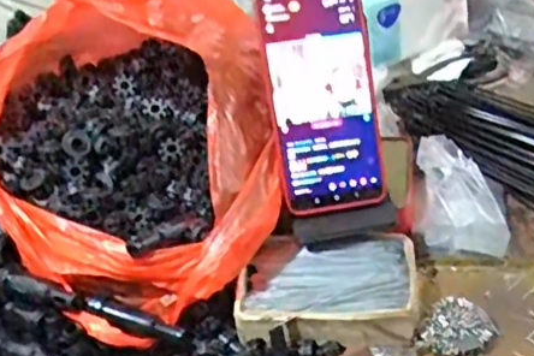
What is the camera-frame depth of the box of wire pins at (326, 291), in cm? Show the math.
Edge pixels: (235, 294), (419, 288)
True size parallel to the image plane ~ 13.5 cm
Size in pixels = sqrt((419 - 235)**2 + (294 - 288)**2) = 184 px
Focal length ~ 680 px
Distance = focal length * true size / size in pixels = 680 * 13.5 / 184 = 49.9 cm
